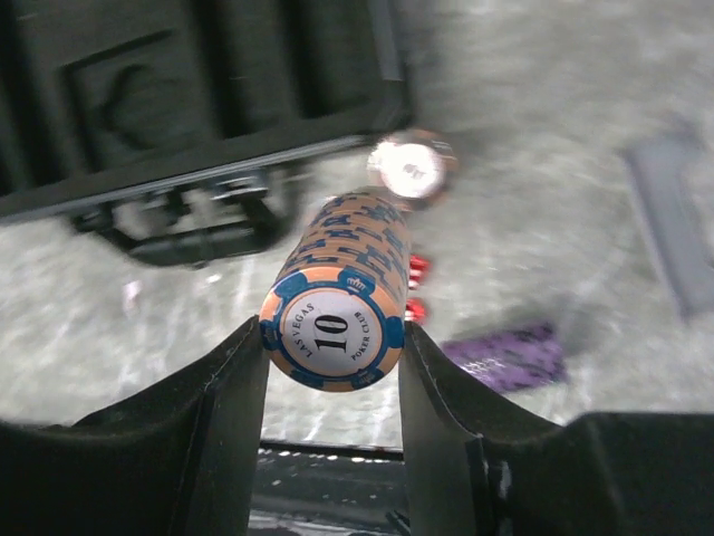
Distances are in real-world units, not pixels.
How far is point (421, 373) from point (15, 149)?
34.8 cm

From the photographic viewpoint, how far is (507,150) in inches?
11.18

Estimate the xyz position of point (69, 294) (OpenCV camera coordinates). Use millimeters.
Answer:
(-247, 23, 412)

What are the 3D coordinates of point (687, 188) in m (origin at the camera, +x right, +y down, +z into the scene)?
(0.179, -0.043, 0.261)

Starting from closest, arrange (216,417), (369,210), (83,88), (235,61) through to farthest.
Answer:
1. (216,417)
2. (369,210)
3. (235,61)
4. (83,88)

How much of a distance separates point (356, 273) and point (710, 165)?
23.6 cm

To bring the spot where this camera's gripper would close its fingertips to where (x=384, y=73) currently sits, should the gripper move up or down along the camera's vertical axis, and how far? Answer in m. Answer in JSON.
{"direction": "up", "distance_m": 0.116}

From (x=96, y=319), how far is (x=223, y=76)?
250 millimetres

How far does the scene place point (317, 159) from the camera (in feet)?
1.04

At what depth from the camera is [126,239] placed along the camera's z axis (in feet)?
1.14

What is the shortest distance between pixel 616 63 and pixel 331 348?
232 millimetres

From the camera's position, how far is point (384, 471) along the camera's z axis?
36.1cm

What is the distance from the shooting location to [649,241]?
0.893ft

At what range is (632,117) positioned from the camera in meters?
0.26

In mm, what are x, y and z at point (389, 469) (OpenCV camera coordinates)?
(24, 150, 359)

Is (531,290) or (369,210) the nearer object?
(369,210)

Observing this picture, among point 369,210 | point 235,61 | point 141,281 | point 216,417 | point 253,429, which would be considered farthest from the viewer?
point 141,281

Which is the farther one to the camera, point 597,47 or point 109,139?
point 109,139

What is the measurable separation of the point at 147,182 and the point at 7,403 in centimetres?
33.6

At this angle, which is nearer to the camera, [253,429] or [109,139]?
[253,429]

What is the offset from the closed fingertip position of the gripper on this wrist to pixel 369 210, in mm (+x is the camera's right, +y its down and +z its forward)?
(12, -38, 17)

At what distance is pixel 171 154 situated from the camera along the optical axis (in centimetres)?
28.8

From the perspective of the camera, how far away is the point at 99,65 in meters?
0.30

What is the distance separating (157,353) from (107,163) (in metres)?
0.16

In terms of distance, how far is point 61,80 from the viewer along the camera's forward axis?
0.986 ft

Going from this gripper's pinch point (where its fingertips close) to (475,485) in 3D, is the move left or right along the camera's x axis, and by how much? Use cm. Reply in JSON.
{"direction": "right", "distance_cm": 1.9}

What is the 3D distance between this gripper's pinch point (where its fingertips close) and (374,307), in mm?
25
